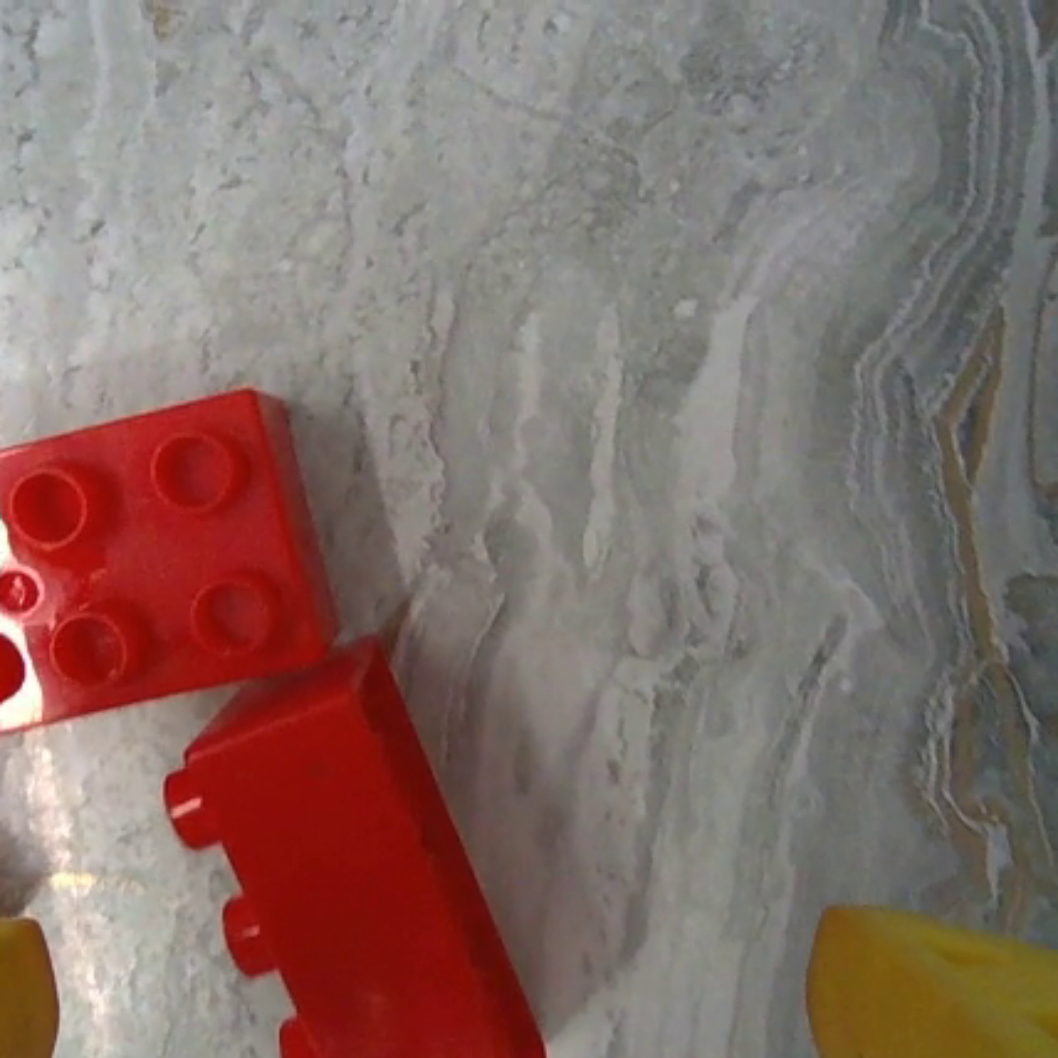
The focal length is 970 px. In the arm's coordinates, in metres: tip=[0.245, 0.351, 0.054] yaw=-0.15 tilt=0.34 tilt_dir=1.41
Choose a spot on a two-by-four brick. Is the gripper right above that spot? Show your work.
Two-by-four brick: at (23, 582)
Spot straight below the gripper: (430, 902)
Error right in the picture ~ -0.045 m
Error up in the picture ~ 0.036 m
Picture right, in the arm's axes = (cos(yaw), sin(yaw)) = (cos(-0.15), sin(-0.15)) = (0.989, -0.149)
Picture up, in the arm's axes = (-sin(yaw), cos(yaw)) = (0.149, 0.989)
Move = error right * picture right + error up * picture up = -0.045 * (0.989, -0.149) + 0.036 * (0.149, 0.989) = (-0.039, 0.042) m
Target = tip + move = (0.245, 0.351) + (-0.039, 0.042) = (0.206, 0.393) m
Length of the move = sqrt((-0.039)**2 + 0.042**2) = 0.057 m
Lined up (within 0.02 m)? 0.057 >= 0.02, so no
